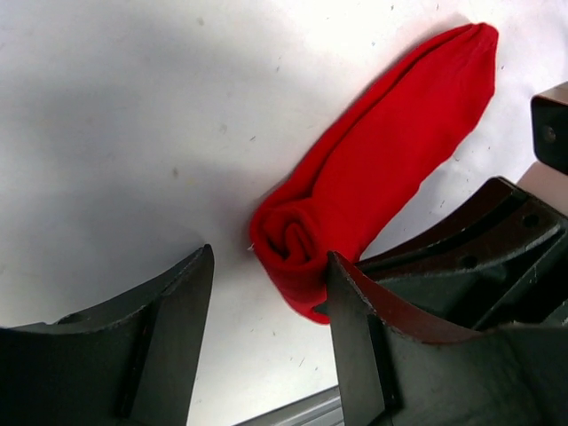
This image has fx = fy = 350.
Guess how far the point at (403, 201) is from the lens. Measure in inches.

About 8.4 inches.

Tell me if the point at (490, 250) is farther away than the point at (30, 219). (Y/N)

Y

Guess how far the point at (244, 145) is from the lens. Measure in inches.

I'd estimate 5.5 inches.

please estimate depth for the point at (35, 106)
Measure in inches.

About 3.7 inches.

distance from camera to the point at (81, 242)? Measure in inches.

About 4.7 inches from the camera.

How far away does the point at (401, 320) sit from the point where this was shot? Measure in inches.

I'd say 3.0 inches.

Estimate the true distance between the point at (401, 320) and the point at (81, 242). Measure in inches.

Looks like 4.1 inches.

